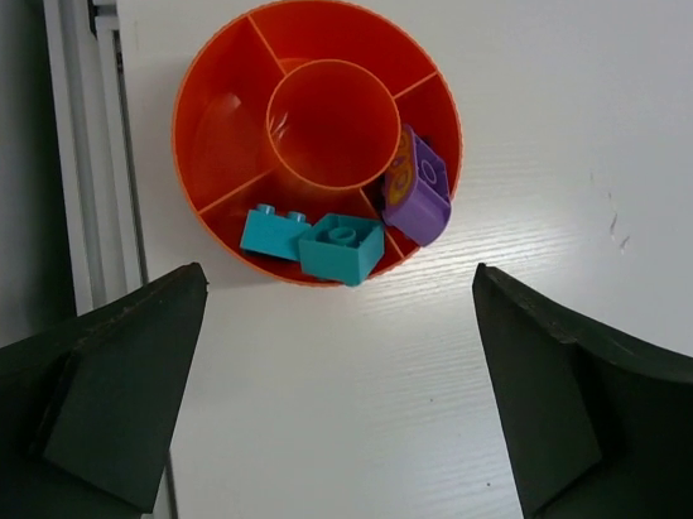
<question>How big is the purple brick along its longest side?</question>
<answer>5.5cm</answer>
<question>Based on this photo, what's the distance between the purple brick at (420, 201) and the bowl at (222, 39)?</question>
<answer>12.8cm</answer>
